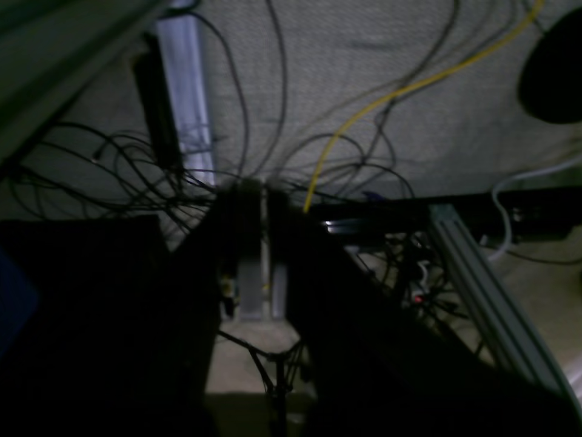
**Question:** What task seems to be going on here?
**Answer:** No clear task; just cables and equipment in view.

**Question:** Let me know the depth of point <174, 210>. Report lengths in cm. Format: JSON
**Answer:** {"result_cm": 73.7}

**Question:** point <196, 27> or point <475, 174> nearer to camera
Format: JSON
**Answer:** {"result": "point <196, 27>"}

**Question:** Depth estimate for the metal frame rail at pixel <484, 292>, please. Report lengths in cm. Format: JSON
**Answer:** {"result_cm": 61.2}

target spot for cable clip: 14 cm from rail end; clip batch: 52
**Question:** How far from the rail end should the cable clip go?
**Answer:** 14 cm

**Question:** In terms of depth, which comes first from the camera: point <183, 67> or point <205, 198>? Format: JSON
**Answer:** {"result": "point <183, 67>"}

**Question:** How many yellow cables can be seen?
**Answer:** There is one yellow cable.

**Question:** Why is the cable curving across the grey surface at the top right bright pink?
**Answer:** That cable is actually yellow, not pink.

